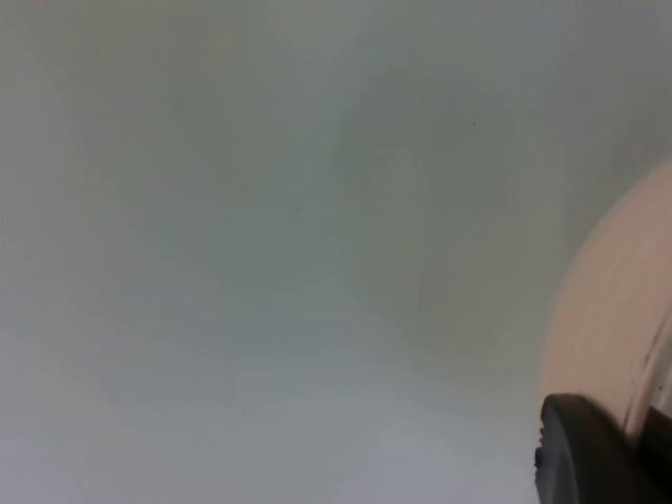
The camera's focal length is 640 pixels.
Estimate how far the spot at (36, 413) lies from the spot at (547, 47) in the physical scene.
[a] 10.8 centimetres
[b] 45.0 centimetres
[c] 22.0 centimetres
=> c
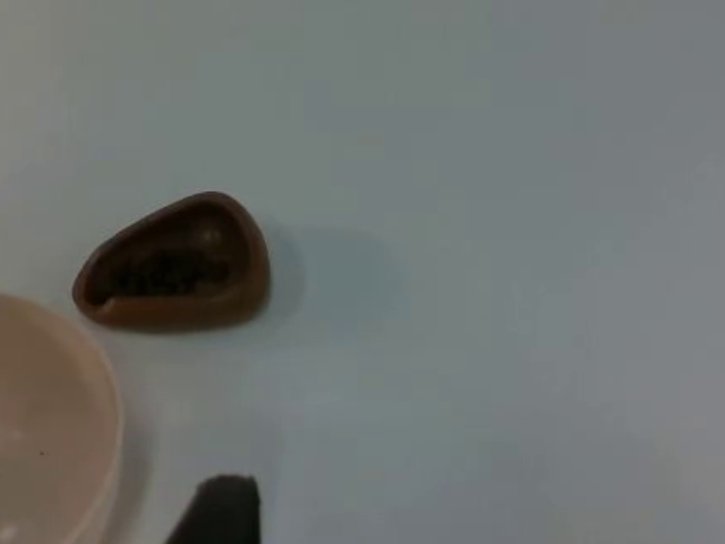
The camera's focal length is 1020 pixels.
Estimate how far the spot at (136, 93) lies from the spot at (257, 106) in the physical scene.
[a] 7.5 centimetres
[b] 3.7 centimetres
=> a
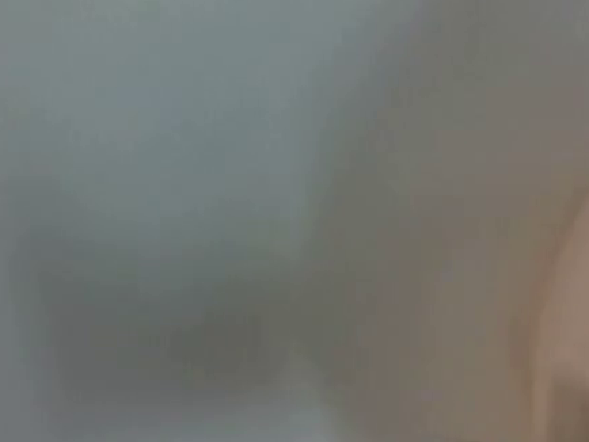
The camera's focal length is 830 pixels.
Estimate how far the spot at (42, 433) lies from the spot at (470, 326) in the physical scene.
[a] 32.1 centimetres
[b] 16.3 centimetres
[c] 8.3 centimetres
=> c
